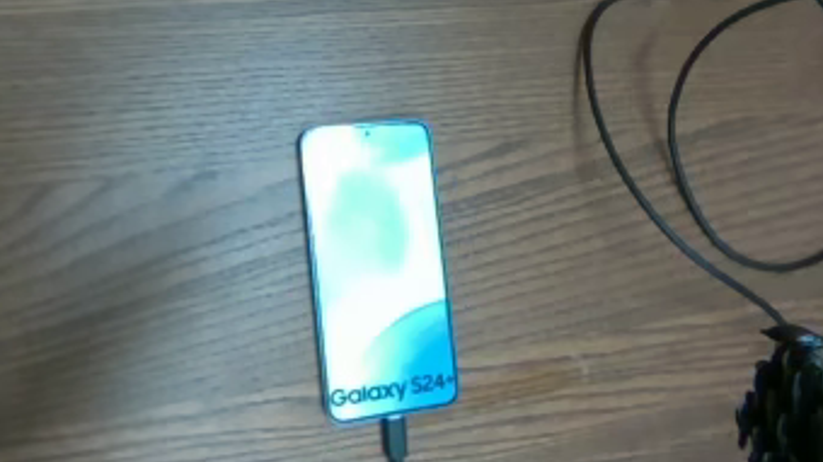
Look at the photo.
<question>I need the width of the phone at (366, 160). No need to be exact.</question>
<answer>about 75 millimetres</answer>
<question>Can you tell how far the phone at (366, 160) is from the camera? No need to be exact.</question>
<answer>about 436 millimetres</answer>
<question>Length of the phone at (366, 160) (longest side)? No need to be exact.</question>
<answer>about 158 millimetres</answer>
